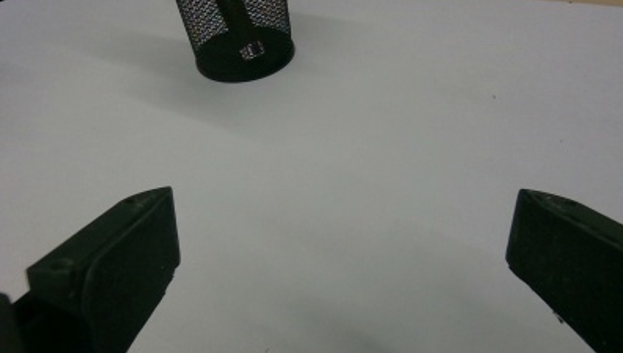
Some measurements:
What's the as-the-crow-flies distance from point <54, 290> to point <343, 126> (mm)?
approx. 184 mm

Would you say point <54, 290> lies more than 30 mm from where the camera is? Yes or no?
yes

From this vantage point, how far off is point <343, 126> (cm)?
approx. 21.9 cm

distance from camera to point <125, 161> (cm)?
approx. 21.3 cm

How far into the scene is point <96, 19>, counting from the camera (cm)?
approx. 36.9 cm

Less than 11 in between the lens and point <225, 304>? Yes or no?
yes

